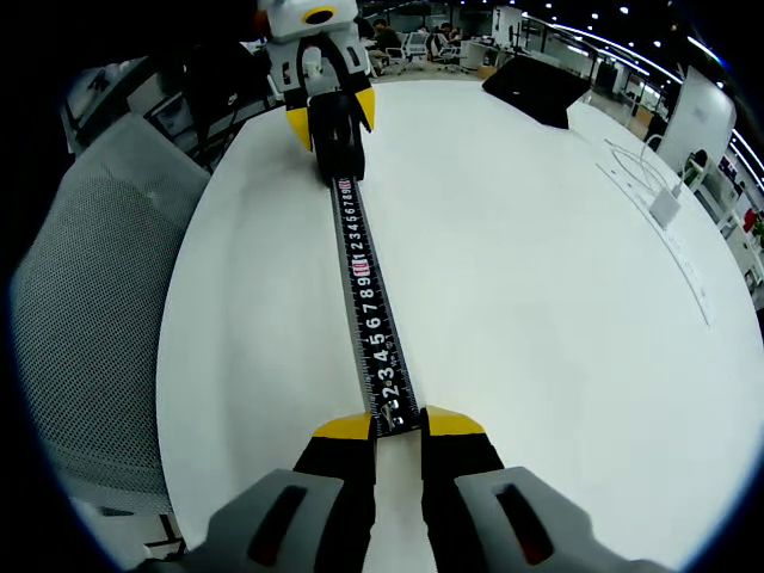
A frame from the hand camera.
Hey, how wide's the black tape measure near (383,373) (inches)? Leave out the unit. 1.0
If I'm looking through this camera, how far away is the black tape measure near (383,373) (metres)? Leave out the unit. 0.125
